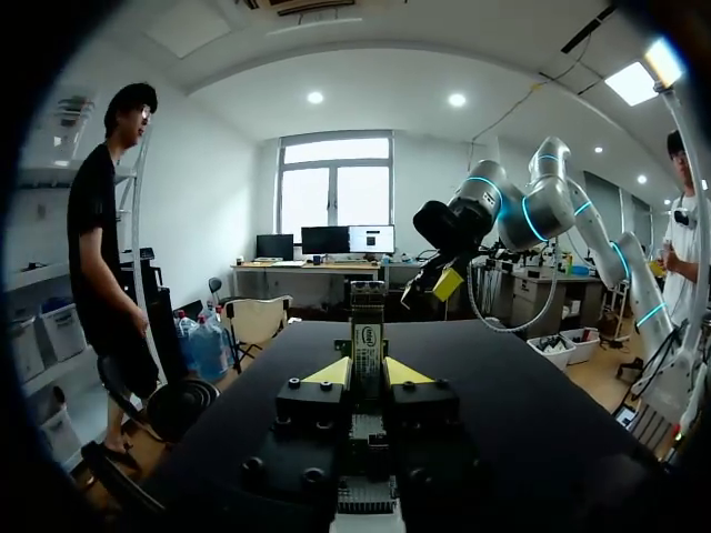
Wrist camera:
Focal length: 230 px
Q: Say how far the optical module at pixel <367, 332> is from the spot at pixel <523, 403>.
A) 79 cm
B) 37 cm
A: B) 37 cm
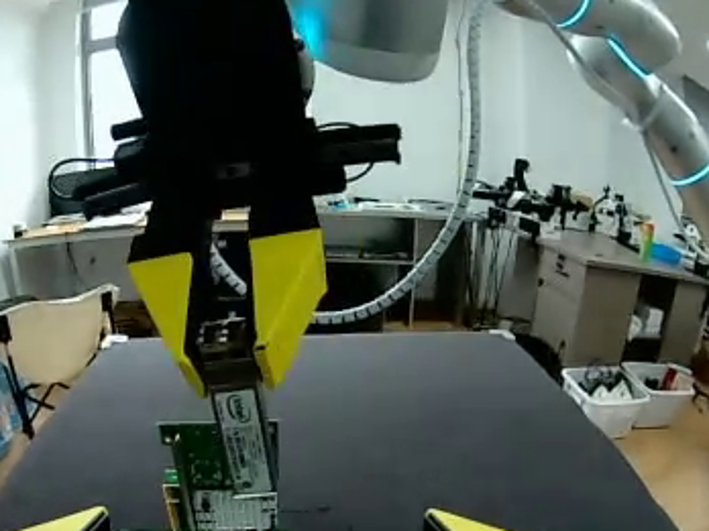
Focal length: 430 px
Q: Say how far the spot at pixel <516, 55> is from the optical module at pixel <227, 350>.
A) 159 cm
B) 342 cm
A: B) 342 cm
